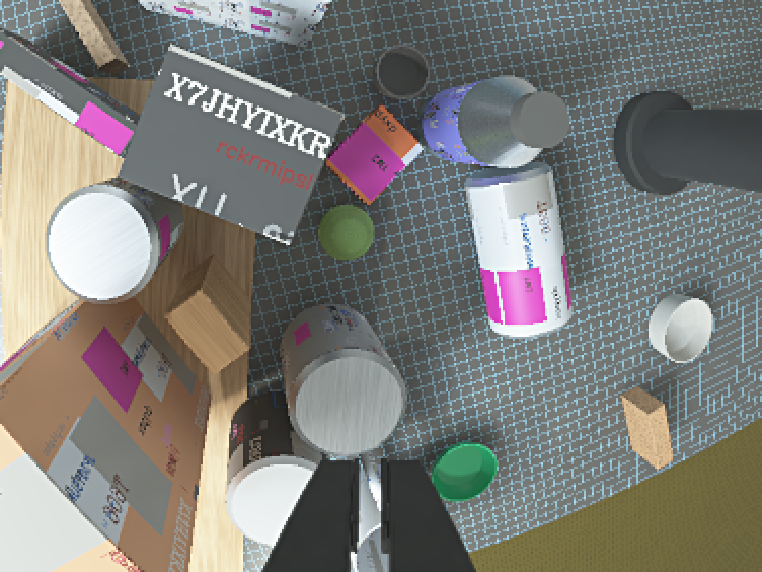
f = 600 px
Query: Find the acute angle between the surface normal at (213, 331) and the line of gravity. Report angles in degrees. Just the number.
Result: 0
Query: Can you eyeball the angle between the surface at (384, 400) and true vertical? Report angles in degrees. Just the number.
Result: 90
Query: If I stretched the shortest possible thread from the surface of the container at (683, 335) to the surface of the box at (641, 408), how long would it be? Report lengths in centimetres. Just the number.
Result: 3.8
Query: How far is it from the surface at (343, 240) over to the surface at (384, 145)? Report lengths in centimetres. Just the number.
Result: 7.6
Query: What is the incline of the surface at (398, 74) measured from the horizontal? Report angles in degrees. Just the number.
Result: 0
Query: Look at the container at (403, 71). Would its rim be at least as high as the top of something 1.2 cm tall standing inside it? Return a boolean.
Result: True
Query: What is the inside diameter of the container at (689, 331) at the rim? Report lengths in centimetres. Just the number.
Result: 6.0
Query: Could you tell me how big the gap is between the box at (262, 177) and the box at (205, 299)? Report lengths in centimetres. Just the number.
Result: 5.0
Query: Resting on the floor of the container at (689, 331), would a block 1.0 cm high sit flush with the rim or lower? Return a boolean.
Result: True
